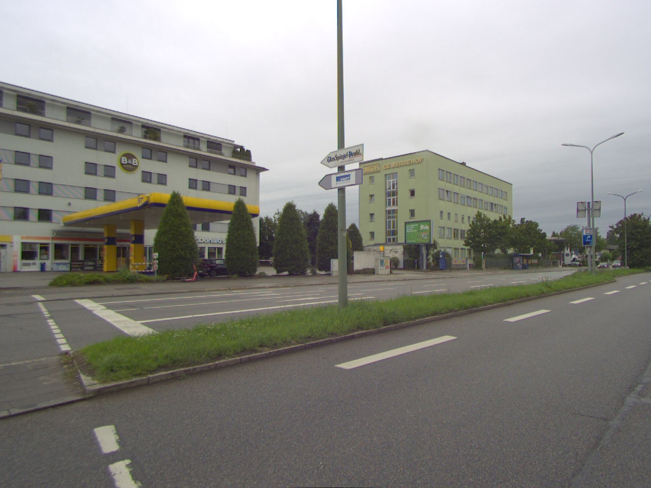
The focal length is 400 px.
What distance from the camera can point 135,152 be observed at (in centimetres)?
4929

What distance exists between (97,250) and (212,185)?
16.9m

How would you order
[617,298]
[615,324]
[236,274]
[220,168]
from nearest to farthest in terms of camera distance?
1. [615,324]
2. [617,298]
3. [236,274]
4. [220,168]

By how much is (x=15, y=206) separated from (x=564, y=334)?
173 feet

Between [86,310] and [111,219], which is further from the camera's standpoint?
[111,219]

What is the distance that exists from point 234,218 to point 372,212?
161 feet

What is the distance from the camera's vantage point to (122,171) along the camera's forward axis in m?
48.2

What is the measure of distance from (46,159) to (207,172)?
18.4m

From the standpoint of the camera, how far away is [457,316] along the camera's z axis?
9515mm

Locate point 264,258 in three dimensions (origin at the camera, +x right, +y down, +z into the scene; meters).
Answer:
(-11.00, 2.59, 72.97)

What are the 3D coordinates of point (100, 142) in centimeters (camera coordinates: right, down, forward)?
(-2563, -1115, 4647)

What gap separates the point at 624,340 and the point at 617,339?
11 centimetres

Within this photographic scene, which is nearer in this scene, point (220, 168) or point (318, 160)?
point (318, 160)

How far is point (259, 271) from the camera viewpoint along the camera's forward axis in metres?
30.3

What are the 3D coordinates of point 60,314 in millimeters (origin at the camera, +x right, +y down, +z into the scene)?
(-6667, 1705, 10261)

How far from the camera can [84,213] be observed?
119 ft

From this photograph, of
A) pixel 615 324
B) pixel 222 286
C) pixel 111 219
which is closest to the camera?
pixel 615 324

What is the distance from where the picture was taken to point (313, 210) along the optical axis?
200 ft

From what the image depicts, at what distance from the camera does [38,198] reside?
42.2 metres

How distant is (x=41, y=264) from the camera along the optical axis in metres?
41.8

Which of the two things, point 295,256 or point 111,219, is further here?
point 111,219

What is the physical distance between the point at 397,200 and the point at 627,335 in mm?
63410

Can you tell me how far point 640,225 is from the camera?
5773 cm
